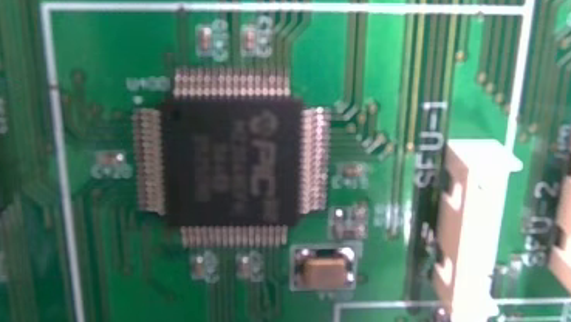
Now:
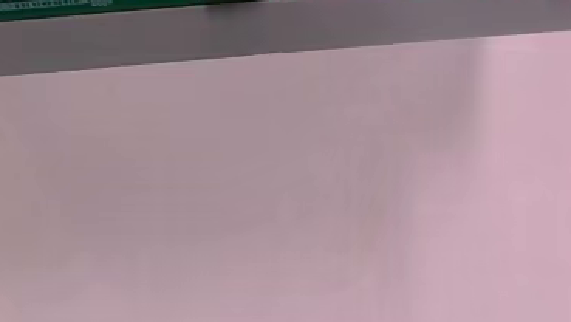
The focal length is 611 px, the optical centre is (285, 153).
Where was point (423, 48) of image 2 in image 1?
hidden
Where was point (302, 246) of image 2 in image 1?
out of view
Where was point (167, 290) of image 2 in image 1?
out of view
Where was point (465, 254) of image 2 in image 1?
out of view
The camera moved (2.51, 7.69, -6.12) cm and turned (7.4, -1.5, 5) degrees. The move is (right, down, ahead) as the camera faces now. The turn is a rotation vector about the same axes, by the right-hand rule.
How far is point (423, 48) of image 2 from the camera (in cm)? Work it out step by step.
Same point in image 1: hidden, so can't triangulate
Estimated depth ~ 26.1 cm
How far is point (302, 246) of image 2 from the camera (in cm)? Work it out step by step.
Same point in image 1: out of view, so can't triangulate
Estimated depth ~ 27.3 cm
